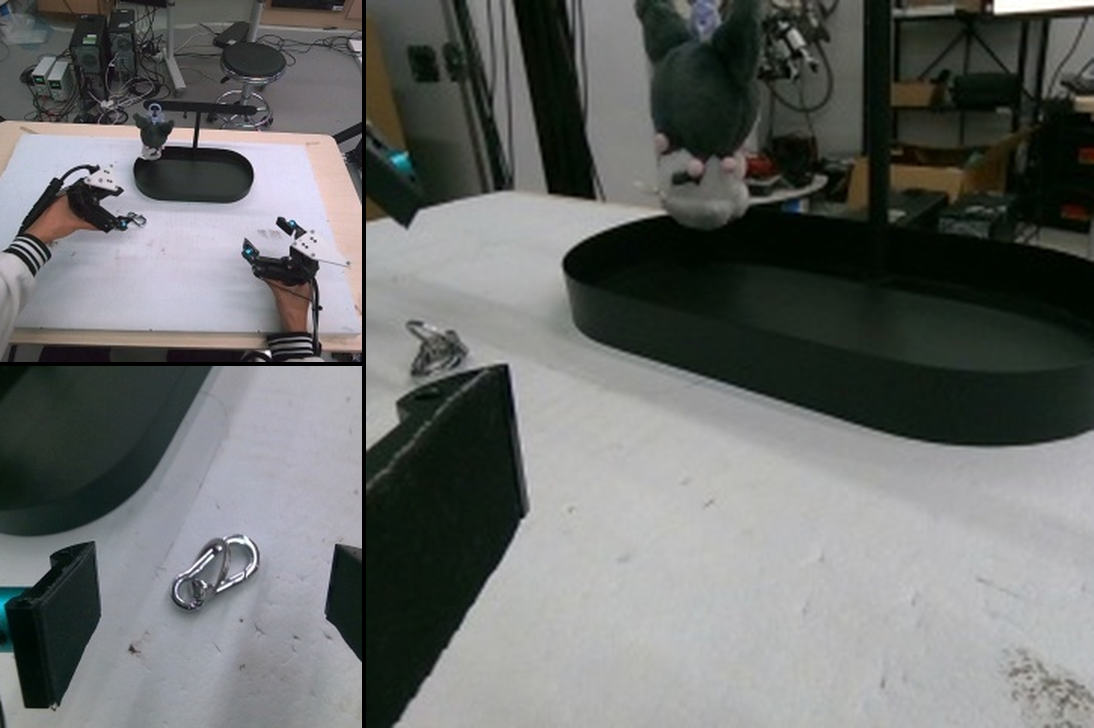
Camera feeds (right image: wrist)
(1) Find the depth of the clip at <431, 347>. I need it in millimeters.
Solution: 318 millimeters
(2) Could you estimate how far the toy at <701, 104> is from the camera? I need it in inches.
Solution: 13.8 inches
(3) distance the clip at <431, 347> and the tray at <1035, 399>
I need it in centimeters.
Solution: 26.5 centimeters
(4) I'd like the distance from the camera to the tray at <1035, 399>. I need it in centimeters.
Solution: 21.3 centimeters
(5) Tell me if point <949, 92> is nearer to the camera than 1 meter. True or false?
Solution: false
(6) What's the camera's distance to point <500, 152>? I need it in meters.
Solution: 1.365 meters
